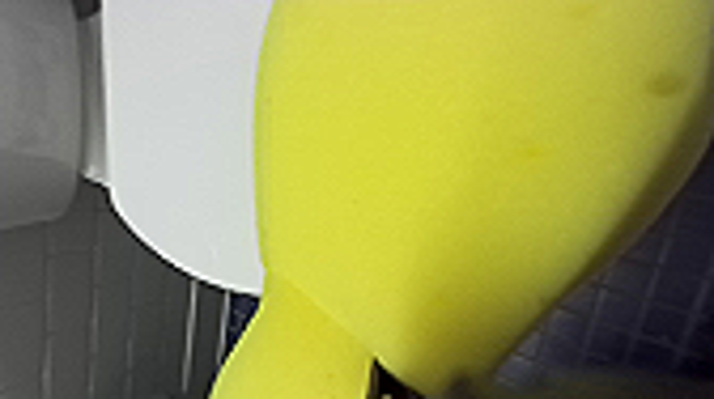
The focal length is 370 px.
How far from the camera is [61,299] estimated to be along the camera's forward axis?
679mm

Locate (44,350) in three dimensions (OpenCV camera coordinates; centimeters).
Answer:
(-55.3, 27.0, 67.3)

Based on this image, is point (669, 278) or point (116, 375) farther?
point (116, 375)

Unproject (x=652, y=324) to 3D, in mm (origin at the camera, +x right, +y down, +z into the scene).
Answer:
(434, 174, 523)

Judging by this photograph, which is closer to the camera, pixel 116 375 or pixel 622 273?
pixel 622 273

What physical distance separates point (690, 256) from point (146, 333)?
1.008 metres

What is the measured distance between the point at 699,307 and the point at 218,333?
39.70 inches

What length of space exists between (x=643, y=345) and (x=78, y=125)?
33.63 inches

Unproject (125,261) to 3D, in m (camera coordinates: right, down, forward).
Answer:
(-0.460, 0.121, 0.768)

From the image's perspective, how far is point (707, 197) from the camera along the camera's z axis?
19.00 inches

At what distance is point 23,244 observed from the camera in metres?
0.616

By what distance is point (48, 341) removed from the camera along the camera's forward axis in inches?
26.61

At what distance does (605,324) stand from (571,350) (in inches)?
2.65

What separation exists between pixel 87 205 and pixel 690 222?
0.966 metres

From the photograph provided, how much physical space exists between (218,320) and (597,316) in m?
0.873

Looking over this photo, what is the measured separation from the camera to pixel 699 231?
1.608 ft

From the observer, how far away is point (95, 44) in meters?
0.502

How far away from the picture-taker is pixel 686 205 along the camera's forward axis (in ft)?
1.618

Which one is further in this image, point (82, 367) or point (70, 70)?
point (82, 367)

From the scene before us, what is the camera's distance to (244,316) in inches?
39.33

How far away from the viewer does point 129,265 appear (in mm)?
779
